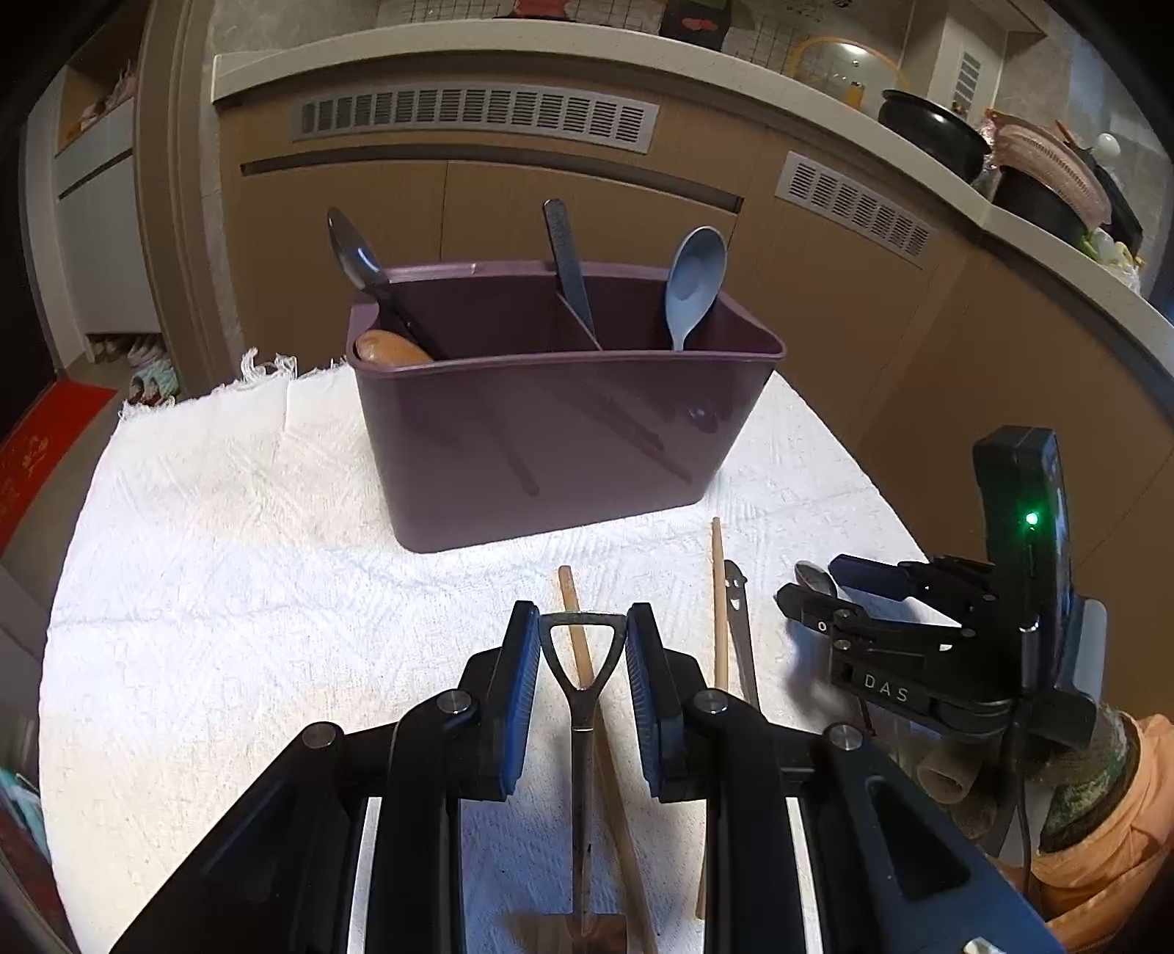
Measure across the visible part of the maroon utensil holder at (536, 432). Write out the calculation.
Actual size ~ 13.2 cm
Edge pixels: (549, 265), (595, 522)
Size in the image = sqrt((595 - 549)**2 + (522 - 265)**2) = 261 px
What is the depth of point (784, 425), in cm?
33.9
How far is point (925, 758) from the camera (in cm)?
16.7
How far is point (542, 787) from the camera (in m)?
0.147
